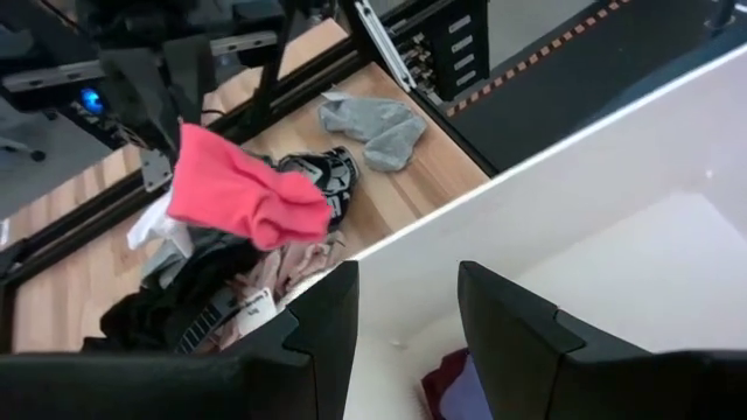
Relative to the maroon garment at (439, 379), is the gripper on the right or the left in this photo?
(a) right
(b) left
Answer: b
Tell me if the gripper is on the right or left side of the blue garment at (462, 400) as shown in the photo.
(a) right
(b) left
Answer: b
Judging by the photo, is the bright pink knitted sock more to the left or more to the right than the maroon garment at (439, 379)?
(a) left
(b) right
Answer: a
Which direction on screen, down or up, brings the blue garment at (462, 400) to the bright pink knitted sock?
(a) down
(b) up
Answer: b
